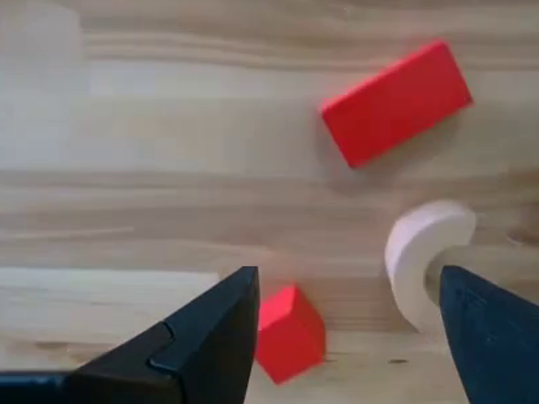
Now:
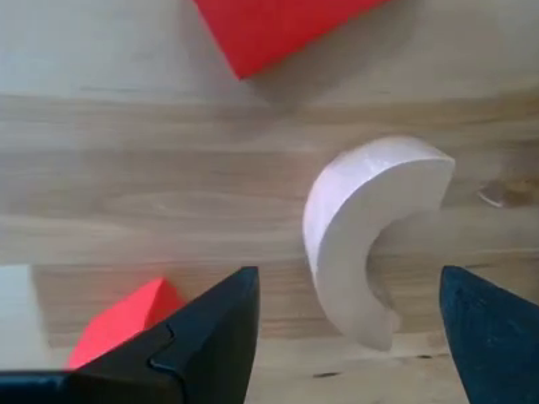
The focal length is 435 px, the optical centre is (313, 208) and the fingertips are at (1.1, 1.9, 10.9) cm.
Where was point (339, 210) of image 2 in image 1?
[405, 245]
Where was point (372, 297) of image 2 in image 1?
[433, 302]
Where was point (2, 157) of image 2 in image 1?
[200, 208]
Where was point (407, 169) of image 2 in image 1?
[447, 220]
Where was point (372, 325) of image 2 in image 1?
[434, 324]
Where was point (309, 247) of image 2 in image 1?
[389, 269]
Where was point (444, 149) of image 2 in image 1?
[475, 207]
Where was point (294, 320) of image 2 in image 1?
[385, 319]
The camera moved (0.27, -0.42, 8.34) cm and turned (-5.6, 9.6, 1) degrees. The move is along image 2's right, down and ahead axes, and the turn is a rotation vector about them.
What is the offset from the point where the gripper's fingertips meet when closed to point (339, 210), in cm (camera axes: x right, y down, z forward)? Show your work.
Match in image 1: (405, 245)
Lens distortion: small
With the camera's turn undone = (405, 245) rotated by (5.6, -9.6, -1) degrees = (331, 201)
Parallax in y = 201 − 210 = -9 px, too small to triangulate
Depth by eye ≈ 12.1 cm
Right of the camera = (x − centre x) × depth / focal length = (339 − 313) × 12.1 / 435 = 0.7 cm
Down from the camera = (y − centre y) × depth / focal length = (210 − 208) × 12.1 / 435 = 0.1 cm
Offset = (right, down, depth) − fingertips = (0.7, 0.1, 12.1) − (1.1, 1.9, 10.9) = (-0.4, -1.8, 1.2) cm
Between the fingers? no
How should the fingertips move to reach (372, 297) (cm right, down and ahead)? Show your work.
Match in image 1: (433, 302)
Lens distortion: small
With the camera's turn undone = (433, 302) rotated by (5.6, -9.6, -1) degrees = (357, 255)
Parallax in y = 255 − 297 = -42 px
Pixels from centre = 255 − 208 = 47 px
Depth = (focal length × move down − pixels from centre × move ahead) / parallax = (435 × (-0.42) − 47 × 8.34) / (-42) = (-182.7 − 391.98) / (-42) = -574.68 / (-42) = 13.7 cm
Right of the camera = (x − centre x) × depth / focal length = (372 − 313) × 13.7 / 435 = 1.9 cm
Down from the camera = (y − centre y) × depth / focal length = (297 − 208) × 13.7 / 435 = 2.8 cm
Offset = (right, down, depth) − fingertips = (1.9, 2.8, 13.7) − (1.1, 1.9, 10.9) = (0.8, 0.9, 2.8) cm
Between the fingers? no
